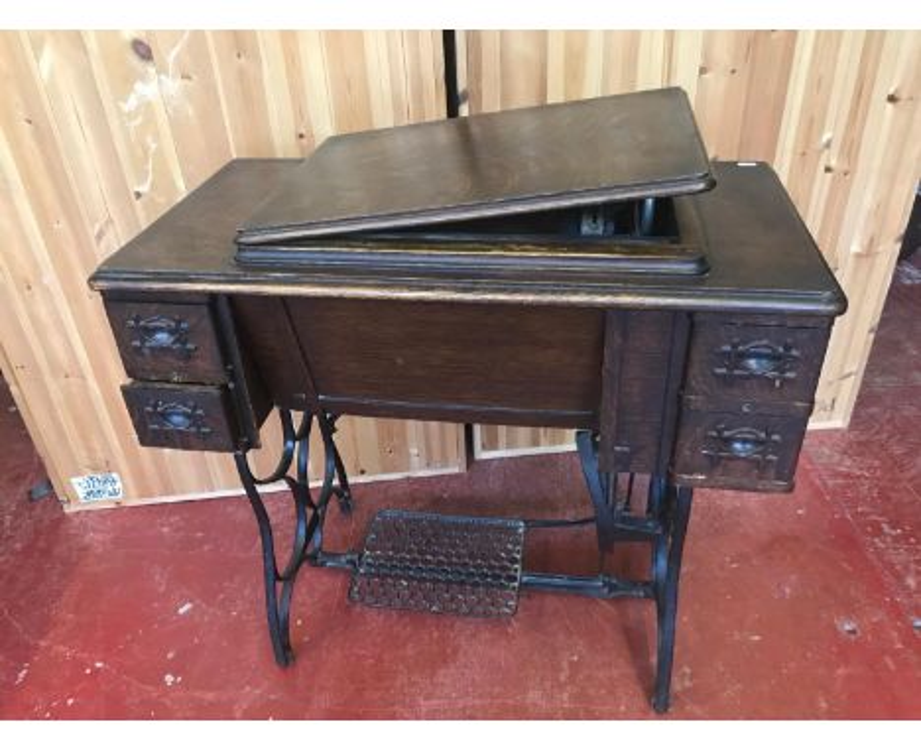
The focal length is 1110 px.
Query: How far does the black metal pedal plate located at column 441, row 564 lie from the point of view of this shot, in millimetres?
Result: Approx. 1727 millimetres
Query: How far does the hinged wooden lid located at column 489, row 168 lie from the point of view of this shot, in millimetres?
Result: Approx. 1292 millimetres
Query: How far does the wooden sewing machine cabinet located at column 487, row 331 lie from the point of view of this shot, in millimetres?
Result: Approx. 1302 millimetres
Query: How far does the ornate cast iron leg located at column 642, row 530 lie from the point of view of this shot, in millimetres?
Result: Approx. 1603 millimetres
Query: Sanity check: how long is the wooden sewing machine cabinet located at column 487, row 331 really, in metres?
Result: Approx. 0.838 metres
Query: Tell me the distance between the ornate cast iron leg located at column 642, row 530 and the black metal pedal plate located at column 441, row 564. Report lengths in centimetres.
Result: Approx. 32.5 centimetres
